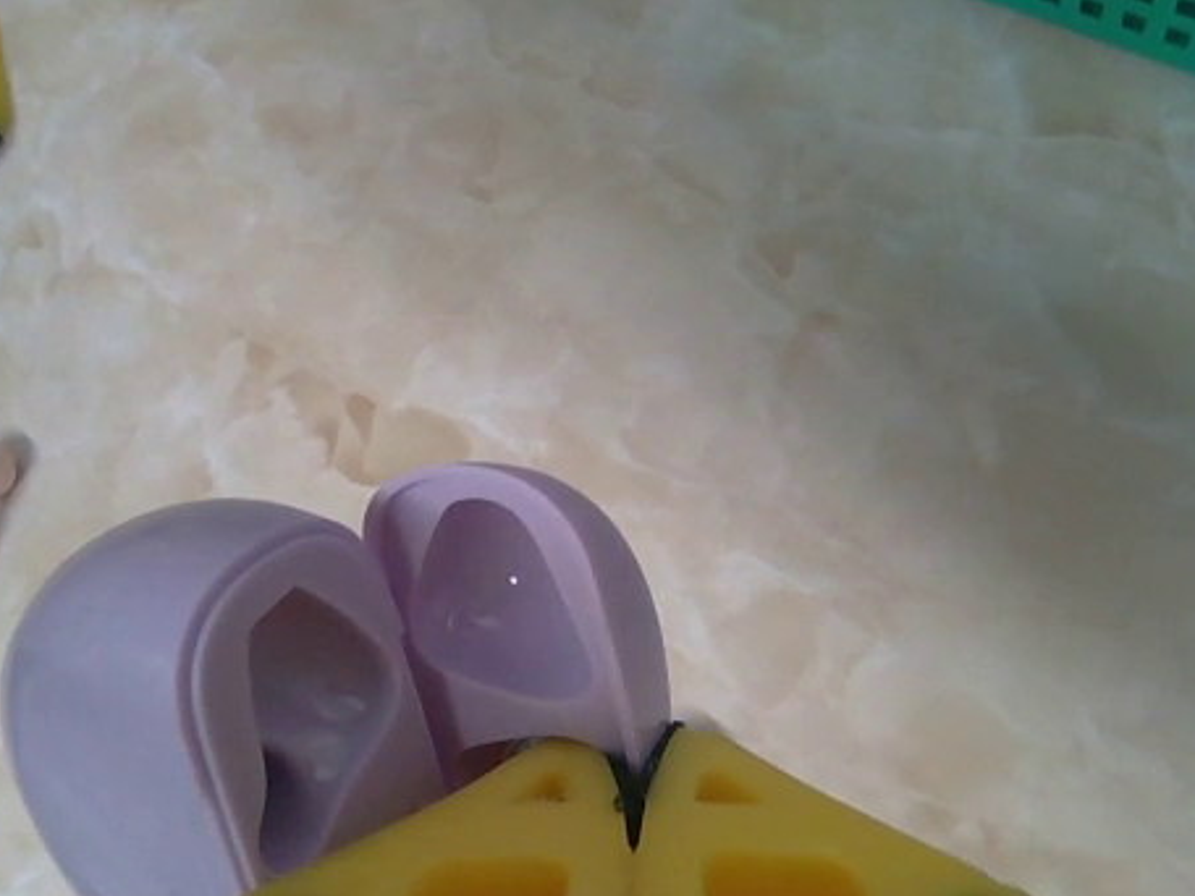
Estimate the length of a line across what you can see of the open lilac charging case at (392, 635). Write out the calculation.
Physical size ≈ 5.0 cm
Endpoints: (28, 801), (620, 533)
Size in the image = sqrt((620 - 28)^2 + (801 - 533)^2) = 650 px
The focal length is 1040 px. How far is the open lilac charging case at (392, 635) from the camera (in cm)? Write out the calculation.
Distance from the camera = focal length * physical size / size in the image = 1040 * 5.0 / 650 = 8.0 cm
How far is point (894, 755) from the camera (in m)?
0.219
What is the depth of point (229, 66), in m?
0.325
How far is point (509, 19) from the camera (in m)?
0.310
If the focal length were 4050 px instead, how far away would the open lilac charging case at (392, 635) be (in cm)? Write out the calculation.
Distance from the camera = focal length * physical size / size in the image = 4050 * 5.0 / 650 = 31.2 cm
